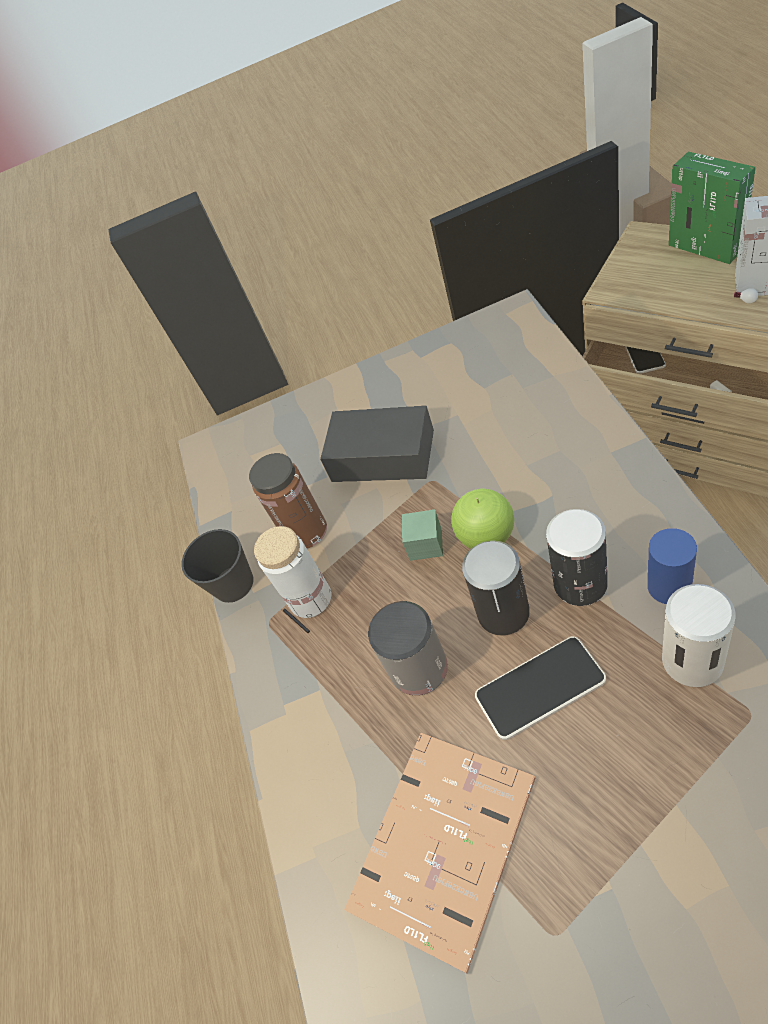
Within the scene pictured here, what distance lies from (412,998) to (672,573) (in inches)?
20.36

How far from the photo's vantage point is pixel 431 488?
1.12 meters

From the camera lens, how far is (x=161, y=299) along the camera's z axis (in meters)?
2.36

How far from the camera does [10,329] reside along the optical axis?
345.8 centimetres

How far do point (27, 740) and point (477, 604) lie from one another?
1.75m

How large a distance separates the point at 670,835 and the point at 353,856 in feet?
1.10

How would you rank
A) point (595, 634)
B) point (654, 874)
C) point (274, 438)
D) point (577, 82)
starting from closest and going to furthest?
point (654, 874)
point (595, 634)
point (274, 438)
point (577, 82)

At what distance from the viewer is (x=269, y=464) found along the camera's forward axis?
1018 millimetres

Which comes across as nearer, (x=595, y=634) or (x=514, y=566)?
(x=514, y=566)

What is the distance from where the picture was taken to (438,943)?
2.508 ft

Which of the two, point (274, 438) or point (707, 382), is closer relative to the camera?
point (274, 438)

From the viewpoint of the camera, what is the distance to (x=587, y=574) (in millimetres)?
886

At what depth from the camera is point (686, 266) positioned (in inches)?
70.80

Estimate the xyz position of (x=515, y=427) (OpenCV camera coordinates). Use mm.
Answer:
(197, -126, 1145)

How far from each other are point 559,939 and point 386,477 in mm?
634

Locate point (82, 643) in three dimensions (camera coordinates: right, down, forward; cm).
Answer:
(-90.7, 39.5, 230.4)

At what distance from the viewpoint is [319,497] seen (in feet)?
3.81
